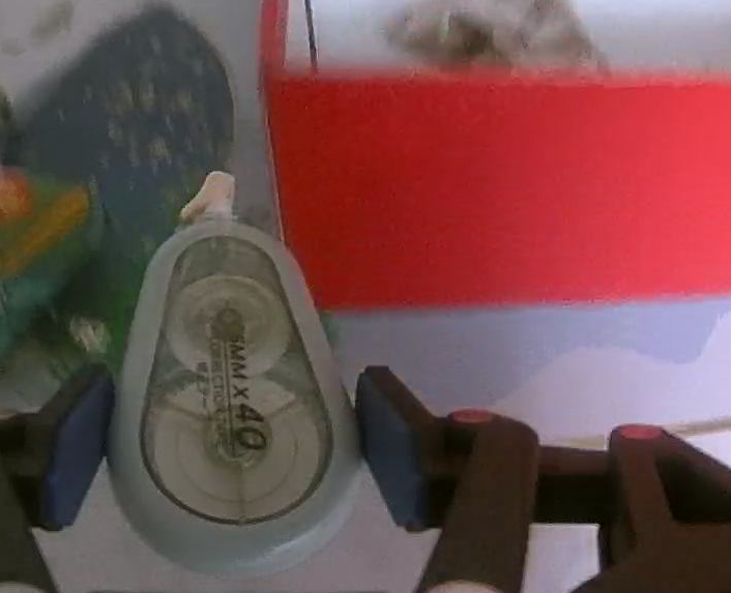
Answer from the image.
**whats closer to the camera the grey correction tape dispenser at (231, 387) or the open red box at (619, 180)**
The grey correction tape dispenser

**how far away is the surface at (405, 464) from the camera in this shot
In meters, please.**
Roughly 0.106 meters

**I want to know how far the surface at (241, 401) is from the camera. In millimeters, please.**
Roughly 128 millimeters

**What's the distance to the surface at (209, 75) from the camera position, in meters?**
Roughly 0.328 meters

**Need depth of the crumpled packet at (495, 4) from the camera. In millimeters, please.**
Roughly 277 millimeters

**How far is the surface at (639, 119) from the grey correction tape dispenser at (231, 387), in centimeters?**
Roughly 11.9 centimeters

